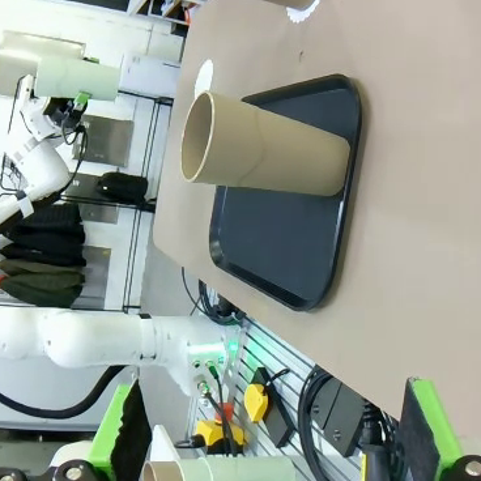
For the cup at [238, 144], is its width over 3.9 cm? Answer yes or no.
Yes
